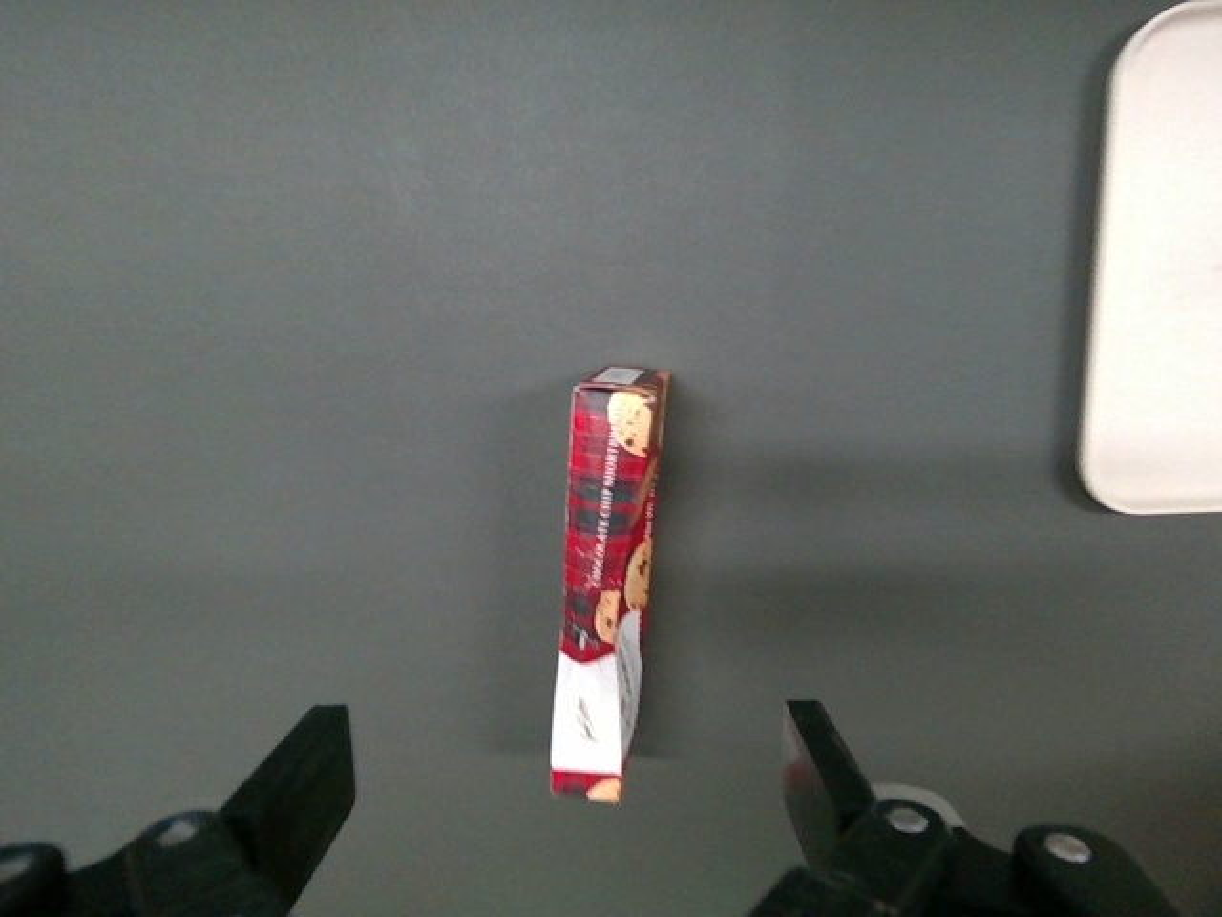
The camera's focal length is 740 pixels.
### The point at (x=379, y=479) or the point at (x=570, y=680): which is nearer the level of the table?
the point at (x=379, y=479)

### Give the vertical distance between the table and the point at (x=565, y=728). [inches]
3.4 inches

